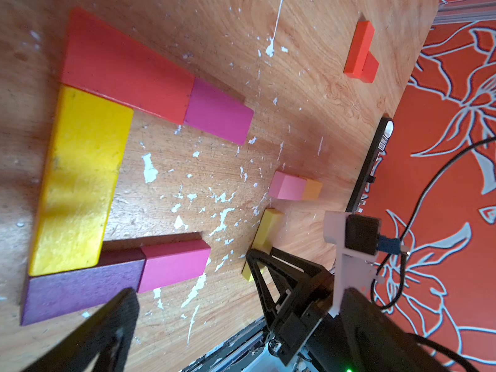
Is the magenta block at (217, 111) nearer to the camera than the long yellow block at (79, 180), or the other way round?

The long yellow block.

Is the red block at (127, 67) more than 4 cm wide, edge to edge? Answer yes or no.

No.

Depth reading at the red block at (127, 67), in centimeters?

10.2 cm.

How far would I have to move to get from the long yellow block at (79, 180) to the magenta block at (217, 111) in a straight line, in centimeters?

9.0 cm.

